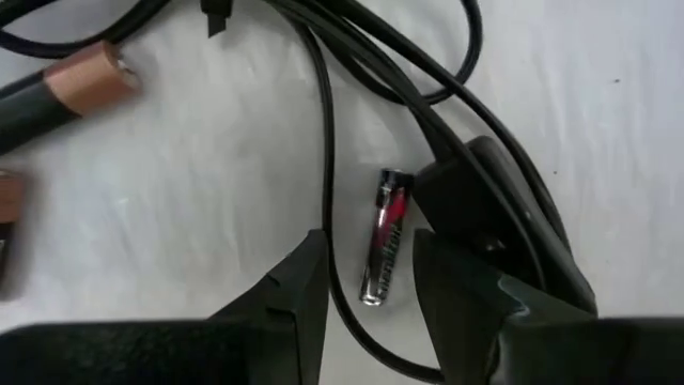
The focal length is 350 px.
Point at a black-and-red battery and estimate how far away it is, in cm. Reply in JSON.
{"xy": [384, 235], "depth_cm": 11.8}
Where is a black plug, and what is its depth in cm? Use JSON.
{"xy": [486, 209], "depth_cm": 10.1}
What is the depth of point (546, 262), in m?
0.097
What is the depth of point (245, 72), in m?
0.109
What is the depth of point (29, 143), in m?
0.105
